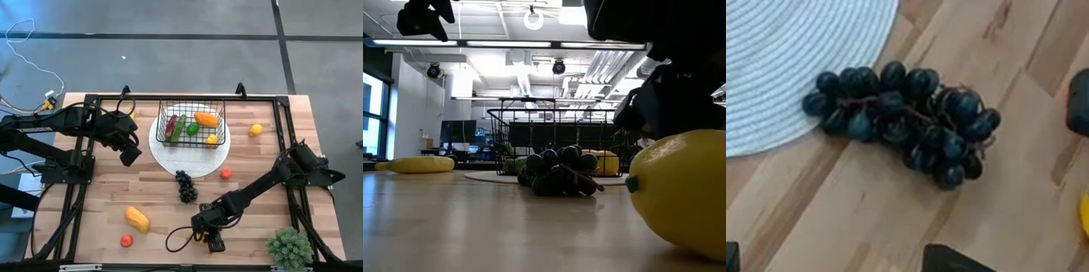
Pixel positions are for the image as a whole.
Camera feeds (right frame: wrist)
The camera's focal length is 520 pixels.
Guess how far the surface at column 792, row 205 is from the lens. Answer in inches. 13.7 in, roughly.
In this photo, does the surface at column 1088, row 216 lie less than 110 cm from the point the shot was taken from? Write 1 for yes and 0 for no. 1
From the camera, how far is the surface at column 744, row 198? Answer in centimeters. It's roughly 33.1 cm from the lens.
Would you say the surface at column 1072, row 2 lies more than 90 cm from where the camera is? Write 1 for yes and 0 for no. 0
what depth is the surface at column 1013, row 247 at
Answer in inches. Its depth is about 17.5 in.
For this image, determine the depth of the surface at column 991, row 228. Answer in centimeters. That's 43.5 cm.
